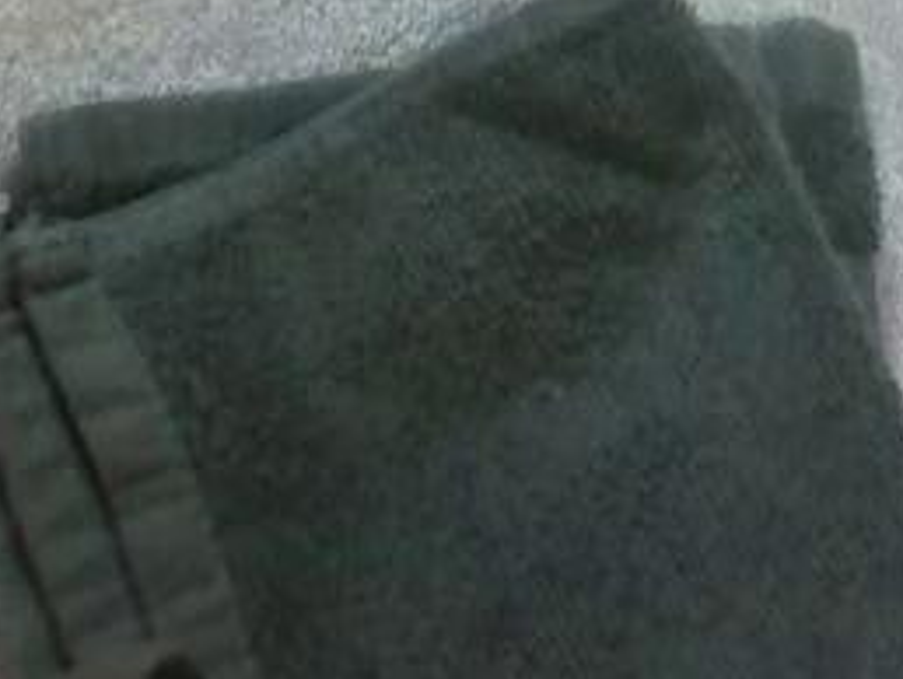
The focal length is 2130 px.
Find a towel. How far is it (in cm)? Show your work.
Pixel: (488, 470)
Opposite edges: (35, 607), (889, 373)
Apparent size = √((889 - 35)² + (607 - 373)²) = 885 px
Actual size ≈ 14.4 cm
Depth = focal length · actual size / apparent size = 2130 · 14.4 / 885 = 34.7 cm
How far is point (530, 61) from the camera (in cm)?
36.7
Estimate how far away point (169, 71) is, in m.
0.430
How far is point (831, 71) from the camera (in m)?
0.415
